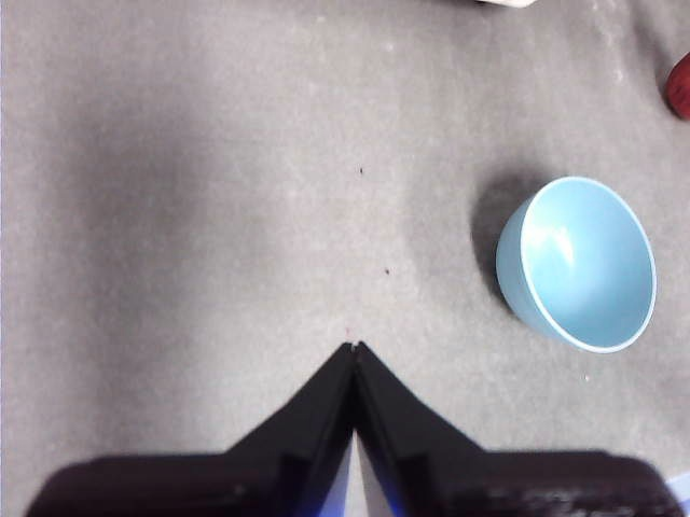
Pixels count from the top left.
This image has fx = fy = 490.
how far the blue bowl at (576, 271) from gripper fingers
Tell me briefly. About 12.0 in.
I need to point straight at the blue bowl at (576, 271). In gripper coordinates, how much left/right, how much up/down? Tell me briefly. It's 6.7 in to the right and 2.7 in down.
